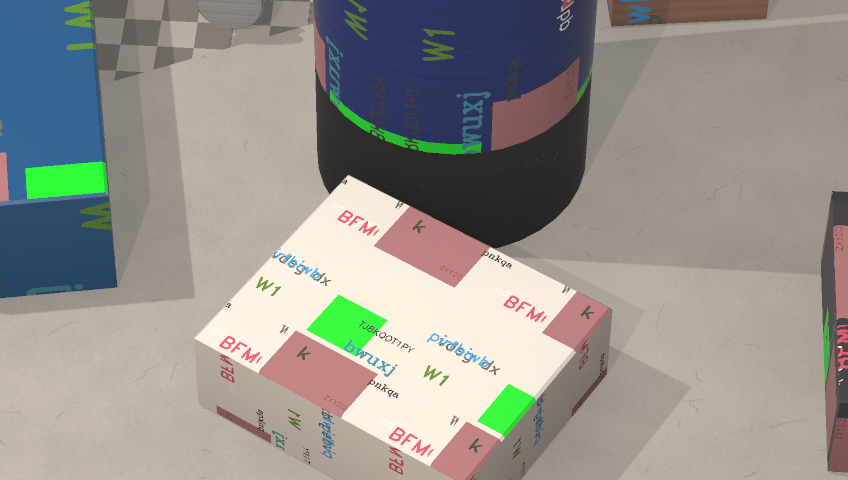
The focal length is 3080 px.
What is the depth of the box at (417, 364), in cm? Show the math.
Actual span ≈ 9.0 cm
Edges: (249, 279), (556, 435)
Span in the image = sqrt((556 - 249)^2 + (435 - 279)^2) = 344 px
Distance from the camera = focal length * actual span / span in the image = 3080 * 9.0 / 344 = 80.6 cm
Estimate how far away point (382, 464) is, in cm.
77.5
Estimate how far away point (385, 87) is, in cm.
80.4
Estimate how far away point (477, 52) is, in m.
0.788
